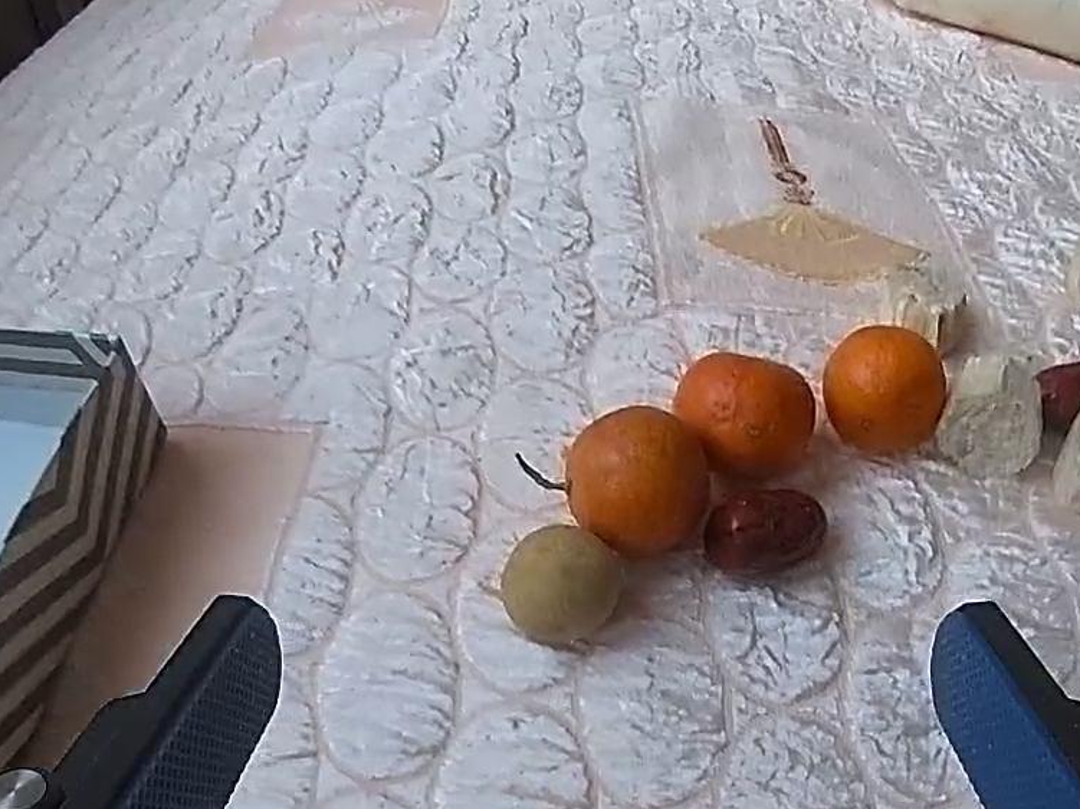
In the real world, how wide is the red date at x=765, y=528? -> 2.0 centimeters.
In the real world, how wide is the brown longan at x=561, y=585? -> 2.4 centimeters.
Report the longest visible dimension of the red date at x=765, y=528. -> 2.8 centimeters.
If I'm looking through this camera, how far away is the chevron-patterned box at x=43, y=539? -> 16.6 centimeters.
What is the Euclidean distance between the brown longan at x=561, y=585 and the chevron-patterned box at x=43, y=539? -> 11.6 centimeters.
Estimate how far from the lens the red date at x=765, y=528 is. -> 18.7 centimeters.
